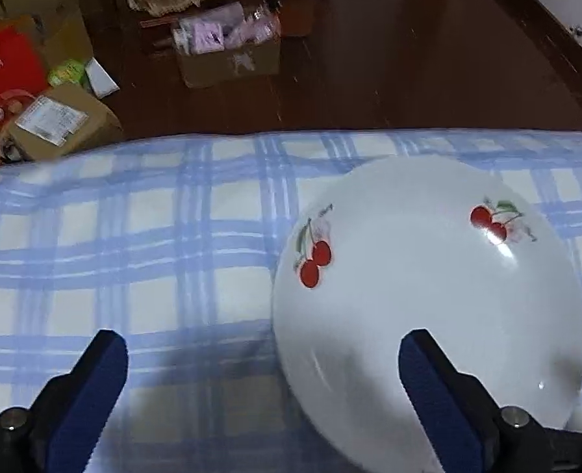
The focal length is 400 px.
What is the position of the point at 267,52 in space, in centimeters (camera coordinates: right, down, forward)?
(-5.0, -41.7, 84.4)

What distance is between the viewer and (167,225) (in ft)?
0.708

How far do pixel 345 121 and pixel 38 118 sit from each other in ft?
2.081

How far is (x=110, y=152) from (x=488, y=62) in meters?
1.231

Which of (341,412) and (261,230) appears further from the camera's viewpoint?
(261,230)

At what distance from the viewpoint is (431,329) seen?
20.7 centimetres

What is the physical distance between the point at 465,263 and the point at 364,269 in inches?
2.61

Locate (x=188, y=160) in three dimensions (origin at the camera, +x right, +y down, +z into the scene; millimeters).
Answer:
(-67, -50, 253)

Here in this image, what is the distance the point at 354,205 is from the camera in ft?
0.740

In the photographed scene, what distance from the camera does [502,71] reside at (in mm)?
1079

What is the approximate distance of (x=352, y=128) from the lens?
862mm

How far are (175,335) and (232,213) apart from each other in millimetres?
73

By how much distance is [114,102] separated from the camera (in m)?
0.831

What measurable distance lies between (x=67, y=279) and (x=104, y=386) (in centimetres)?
14.3

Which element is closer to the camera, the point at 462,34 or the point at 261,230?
the point at 261,230

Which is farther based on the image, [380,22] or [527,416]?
[380,22]

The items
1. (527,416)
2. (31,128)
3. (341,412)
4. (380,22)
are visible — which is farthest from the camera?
(380,22)

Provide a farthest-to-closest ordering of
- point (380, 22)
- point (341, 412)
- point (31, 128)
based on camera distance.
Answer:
1. point (380, 22)
2. point (31, 128)
3. point (341, 412)

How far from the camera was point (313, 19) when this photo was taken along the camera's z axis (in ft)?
3.407

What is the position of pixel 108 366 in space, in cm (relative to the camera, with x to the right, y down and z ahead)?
(-4.6, 3.3, 9.0)

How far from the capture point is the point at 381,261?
223 millimetres

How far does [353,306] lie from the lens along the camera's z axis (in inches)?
8.22

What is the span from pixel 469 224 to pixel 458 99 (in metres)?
0.884
